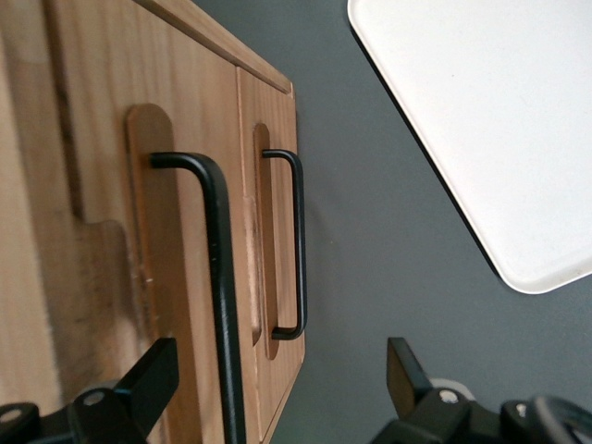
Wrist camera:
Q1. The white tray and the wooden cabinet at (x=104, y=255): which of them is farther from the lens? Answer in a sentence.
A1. Of the white tray and the wooden cabinet at (x=104, y=255), the more remote from the camera is the white tray.

